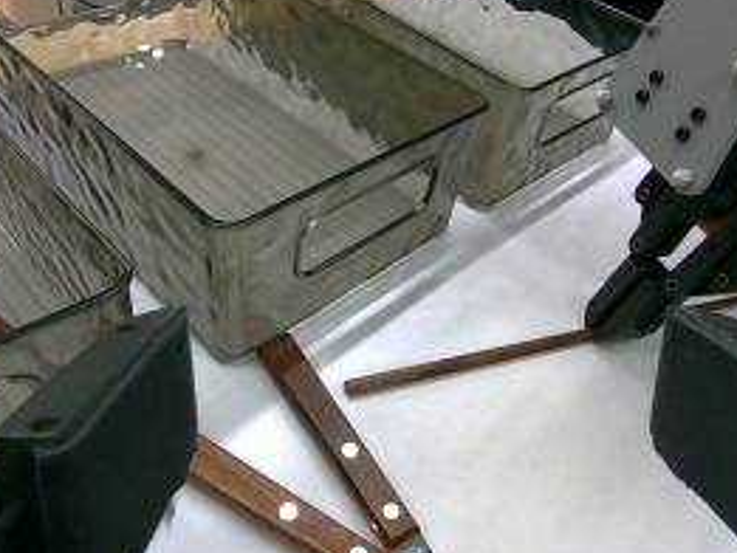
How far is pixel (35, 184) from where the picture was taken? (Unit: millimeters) 211 millimeters
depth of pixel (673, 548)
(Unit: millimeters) 221 millimeters
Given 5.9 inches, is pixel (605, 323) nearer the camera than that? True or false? False
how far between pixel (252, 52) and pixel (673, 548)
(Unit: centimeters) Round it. 35 centimeters
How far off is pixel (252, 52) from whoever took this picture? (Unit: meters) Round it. 0.39 meters
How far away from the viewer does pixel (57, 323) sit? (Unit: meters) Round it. 0.17 meters
